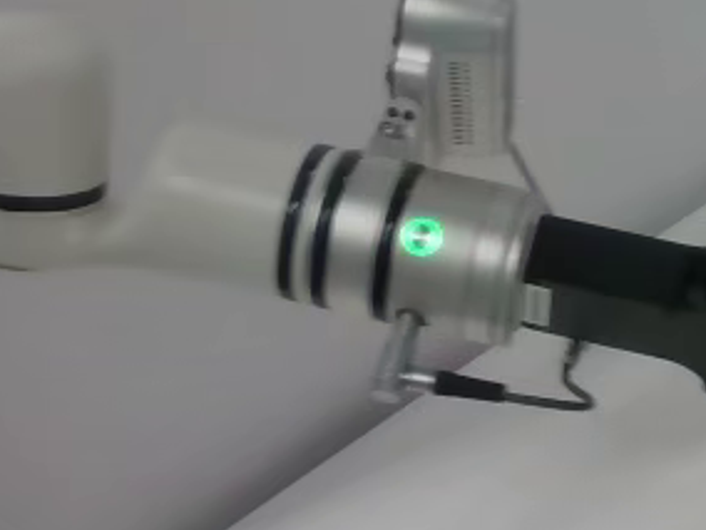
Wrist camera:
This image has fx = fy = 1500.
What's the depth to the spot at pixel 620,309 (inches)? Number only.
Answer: 19.1
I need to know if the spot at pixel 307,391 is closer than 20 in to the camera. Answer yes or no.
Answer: no
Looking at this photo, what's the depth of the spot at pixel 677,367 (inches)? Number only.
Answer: 27.9
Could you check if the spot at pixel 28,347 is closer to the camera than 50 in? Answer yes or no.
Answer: yes
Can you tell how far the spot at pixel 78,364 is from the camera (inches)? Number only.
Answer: 33.5
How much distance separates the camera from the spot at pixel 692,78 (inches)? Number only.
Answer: 35.2
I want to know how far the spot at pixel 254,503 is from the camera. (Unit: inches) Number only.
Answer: 35.5
